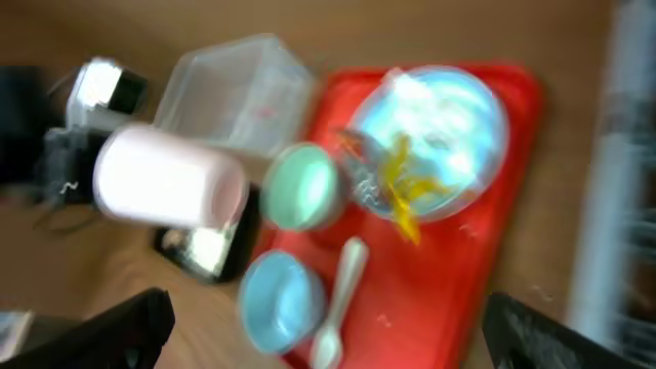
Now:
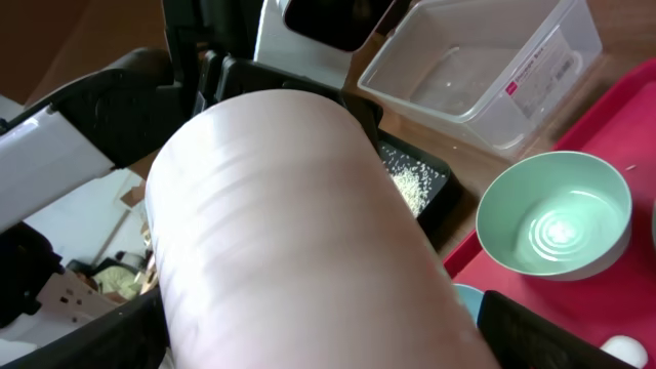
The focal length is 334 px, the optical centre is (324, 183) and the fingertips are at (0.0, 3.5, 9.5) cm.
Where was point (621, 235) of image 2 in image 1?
[336, 184]
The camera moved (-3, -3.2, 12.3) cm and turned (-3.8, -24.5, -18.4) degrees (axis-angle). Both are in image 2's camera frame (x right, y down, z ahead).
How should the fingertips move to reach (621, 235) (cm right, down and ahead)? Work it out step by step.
In image 1: (336, 184)
Lens distortion: small
Without the rotation = (336, 184) rotated by (3.8, 24.5, 18.4) degrees = (491, 190)
Parallax in x = 491 - 621 = -130 px
Pixels from centre = 491 - 324 = 167 px
Depth = (focal length × move right - pixels from centre × move ahead) / parallax = (334 × (-3) - 167 × 12.3) / (-130) = (-1002 - 2054.1) / (-130) = -3056.1 / (-130) = 23.5 cm
Right of the camera ≈ 21.2 cm
Down from the camera ≈ 3.7 cm
Offset = (right, down, depth) - fingertips = (21.2, 3.7, 23.5) - (0.0, 3.5, 9.5) = (21.2, 0.2, 14.0) cm
Between the fingers? no
